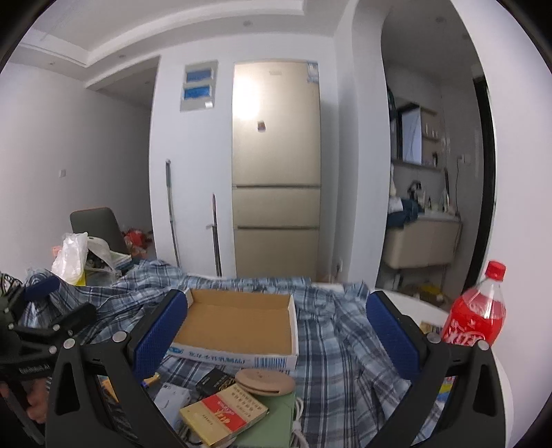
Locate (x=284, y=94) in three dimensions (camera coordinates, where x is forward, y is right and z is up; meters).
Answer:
(1.062, 0.053, 0.793)

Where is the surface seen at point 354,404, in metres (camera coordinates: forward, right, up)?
(0.204, 0.111, -0.243)

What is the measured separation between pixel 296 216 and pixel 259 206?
0.222m

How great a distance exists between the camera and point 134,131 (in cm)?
270.9

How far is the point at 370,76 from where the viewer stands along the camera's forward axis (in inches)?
41.78

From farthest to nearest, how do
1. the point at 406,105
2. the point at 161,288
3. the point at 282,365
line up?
the point at 406,105 > the point at 161,288 > the point at 282,365

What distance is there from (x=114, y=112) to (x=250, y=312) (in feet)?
11.557

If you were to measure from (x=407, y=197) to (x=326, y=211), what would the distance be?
800 millimetres

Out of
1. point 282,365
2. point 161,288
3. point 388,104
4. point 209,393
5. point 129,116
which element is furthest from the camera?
point 129,116

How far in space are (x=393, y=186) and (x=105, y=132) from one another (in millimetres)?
3524

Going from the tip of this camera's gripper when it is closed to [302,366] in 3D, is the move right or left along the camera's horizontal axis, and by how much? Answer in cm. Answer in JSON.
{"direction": "right", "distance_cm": 4.3}

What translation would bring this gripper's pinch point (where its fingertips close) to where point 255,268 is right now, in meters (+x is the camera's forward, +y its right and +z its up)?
(1.203, -0.127, -0.209)

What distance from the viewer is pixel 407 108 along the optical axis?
1.517 metres

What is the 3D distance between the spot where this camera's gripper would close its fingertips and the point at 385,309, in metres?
0.067

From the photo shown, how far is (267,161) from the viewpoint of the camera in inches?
45.99

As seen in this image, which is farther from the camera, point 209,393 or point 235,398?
point 209,393

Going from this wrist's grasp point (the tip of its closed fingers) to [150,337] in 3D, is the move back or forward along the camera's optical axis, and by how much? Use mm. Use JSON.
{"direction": "back", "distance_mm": 63}

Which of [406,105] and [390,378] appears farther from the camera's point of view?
[406,105]

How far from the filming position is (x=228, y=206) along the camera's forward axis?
174.7 centimetres

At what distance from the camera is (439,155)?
5.069 feet

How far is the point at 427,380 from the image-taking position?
0.134 ft

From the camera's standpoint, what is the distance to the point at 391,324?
0.077 m

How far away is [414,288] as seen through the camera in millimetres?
1776

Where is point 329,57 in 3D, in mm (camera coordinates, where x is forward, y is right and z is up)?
(1397, 494, 1565)

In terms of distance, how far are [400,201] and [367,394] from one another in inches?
54.98

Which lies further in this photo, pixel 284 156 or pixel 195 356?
pixel 284 156

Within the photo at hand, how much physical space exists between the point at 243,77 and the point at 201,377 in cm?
139.3
